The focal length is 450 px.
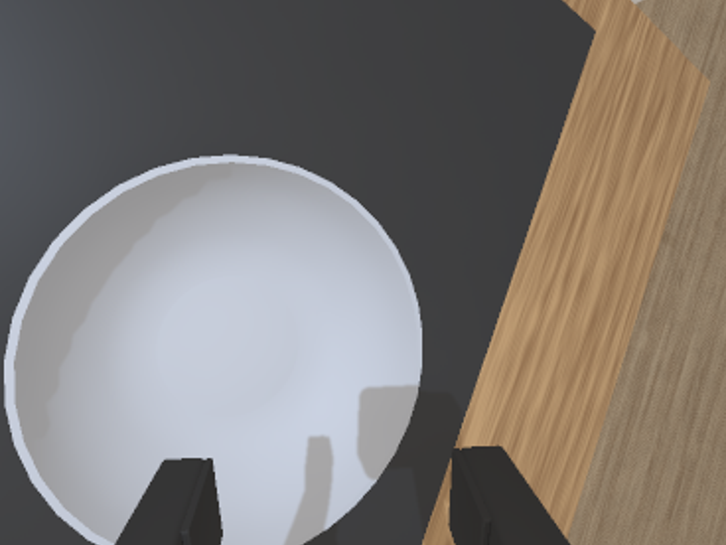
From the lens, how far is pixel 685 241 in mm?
1587

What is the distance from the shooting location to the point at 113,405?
0.624ft

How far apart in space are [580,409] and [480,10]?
0.287 m

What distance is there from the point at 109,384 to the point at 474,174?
0.240m

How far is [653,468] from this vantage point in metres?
1.537

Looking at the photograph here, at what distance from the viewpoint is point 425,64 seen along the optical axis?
0.277 meters

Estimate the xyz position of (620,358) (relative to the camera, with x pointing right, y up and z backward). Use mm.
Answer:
(197, -67, -365)

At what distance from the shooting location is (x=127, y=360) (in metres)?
0.198

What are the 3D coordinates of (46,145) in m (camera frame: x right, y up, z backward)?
(-0.141, 0.056, -0.186)

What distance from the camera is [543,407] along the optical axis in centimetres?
32.9

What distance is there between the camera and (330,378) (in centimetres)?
24.1

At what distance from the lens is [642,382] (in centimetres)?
150.1

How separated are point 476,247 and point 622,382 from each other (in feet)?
4.633

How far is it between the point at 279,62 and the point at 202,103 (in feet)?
0.158
